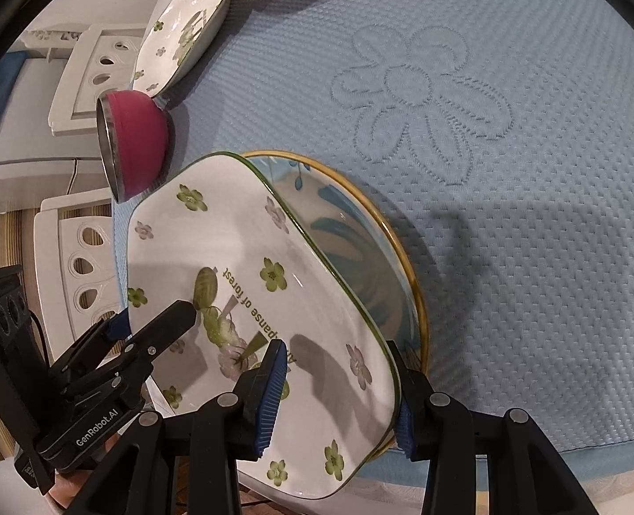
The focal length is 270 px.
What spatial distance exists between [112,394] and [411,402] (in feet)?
0.400

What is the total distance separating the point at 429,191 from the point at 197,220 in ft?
0.361

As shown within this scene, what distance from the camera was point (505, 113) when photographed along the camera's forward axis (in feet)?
0.266

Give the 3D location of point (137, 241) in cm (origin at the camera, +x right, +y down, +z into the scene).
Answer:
(-11.1, -1.1, 14.3)

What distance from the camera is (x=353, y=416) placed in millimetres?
95

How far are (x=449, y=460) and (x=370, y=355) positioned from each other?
0.147ft

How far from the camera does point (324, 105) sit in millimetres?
125

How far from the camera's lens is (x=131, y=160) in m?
0.168

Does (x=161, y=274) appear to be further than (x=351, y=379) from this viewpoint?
Yes

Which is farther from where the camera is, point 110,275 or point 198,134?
point 110,275

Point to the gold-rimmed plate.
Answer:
[368, 231]

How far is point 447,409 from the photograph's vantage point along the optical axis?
0.209 ft

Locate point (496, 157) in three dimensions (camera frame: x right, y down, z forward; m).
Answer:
(0.071, -0.041, 0.087)

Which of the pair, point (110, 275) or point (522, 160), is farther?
point (110, 275)

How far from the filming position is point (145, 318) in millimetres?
157

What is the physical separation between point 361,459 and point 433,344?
0.058m

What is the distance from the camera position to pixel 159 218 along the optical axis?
134 mm

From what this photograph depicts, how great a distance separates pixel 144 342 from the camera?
0.123m
